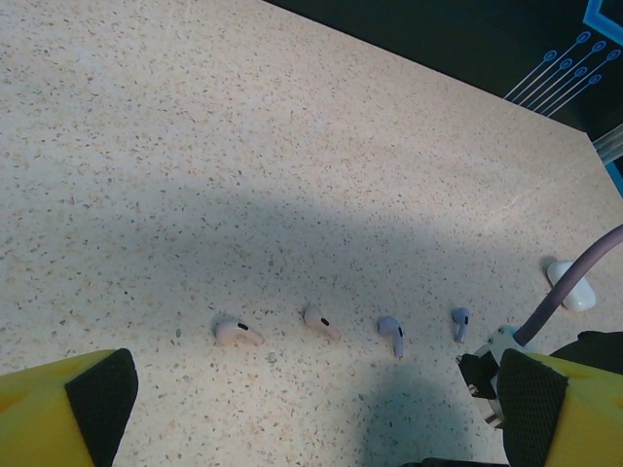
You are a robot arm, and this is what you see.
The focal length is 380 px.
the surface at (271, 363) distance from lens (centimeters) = 26
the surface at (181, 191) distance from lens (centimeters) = 29
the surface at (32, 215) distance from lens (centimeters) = 24
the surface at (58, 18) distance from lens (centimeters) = 31
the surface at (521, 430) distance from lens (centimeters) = 9
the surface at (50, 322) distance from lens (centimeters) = 21
